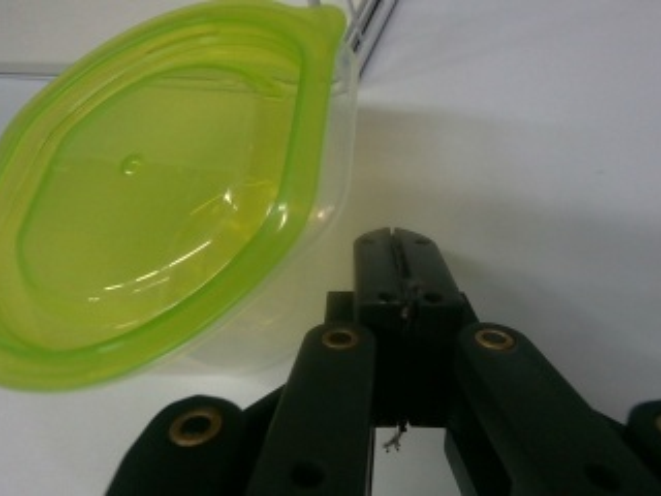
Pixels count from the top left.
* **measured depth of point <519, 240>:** 126mm.
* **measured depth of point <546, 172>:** 132mm.
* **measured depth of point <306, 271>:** 138mm.
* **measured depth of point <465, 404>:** 70mm.
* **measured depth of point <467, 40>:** 165mm.
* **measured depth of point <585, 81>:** 140mm.
